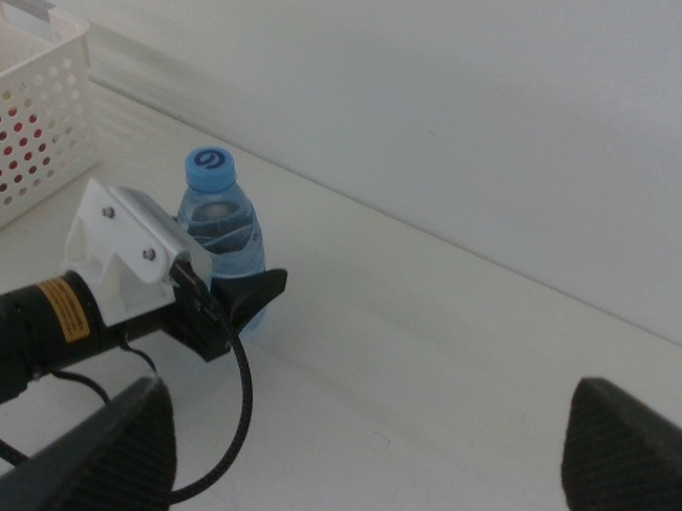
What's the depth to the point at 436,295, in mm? That's 596 mm.
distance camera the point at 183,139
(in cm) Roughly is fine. About 71 cm.
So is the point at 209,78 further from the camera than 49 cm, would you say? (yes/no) Yes.
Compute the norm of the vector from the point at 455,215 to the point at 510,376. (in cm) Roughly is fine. Around 16 cm.
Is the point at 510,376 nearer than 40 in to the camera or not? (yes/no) Yes.
